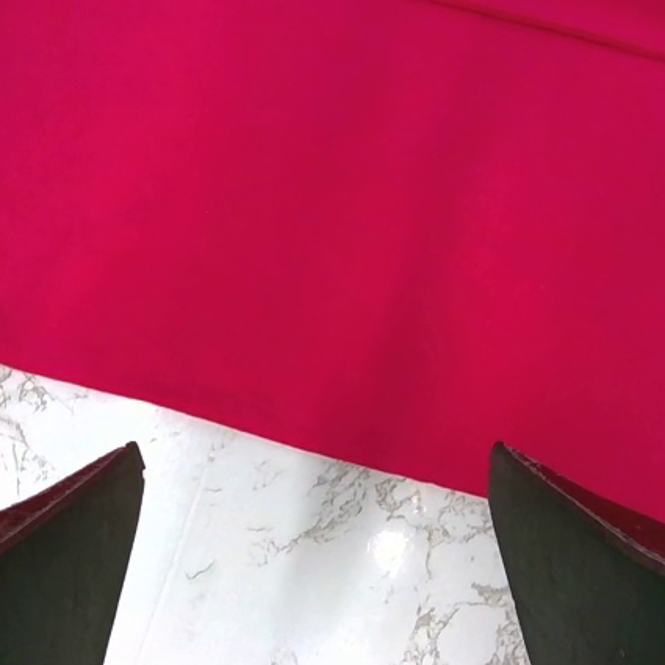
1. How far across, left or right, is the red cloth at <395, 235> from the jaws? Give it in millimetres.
37 millimetres right
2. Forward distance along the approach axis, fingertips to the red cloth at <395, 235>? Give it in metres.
0.147 metres
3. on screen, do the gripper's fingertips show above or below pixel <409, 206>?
below
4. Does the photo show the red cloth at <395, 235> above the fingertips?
yes
